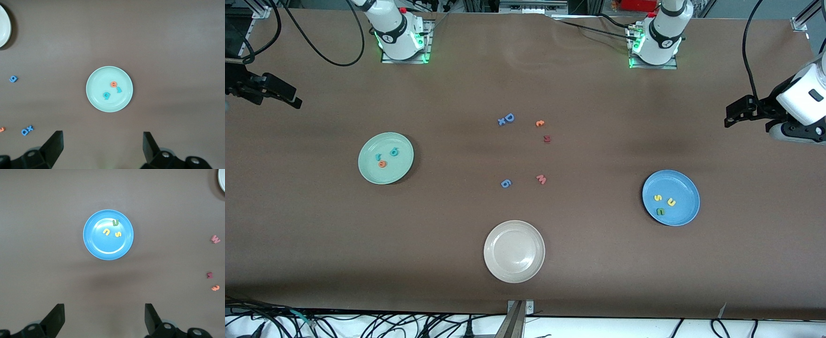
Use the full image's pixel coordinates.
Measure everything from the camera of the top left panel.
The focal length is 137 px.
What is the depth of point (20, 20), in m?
0.568
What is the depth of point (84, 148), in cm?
65.7
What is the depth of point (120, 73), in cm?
57.2
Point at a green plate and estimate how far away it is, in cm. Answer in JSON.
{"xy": [119, 102], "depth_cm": 59.8}
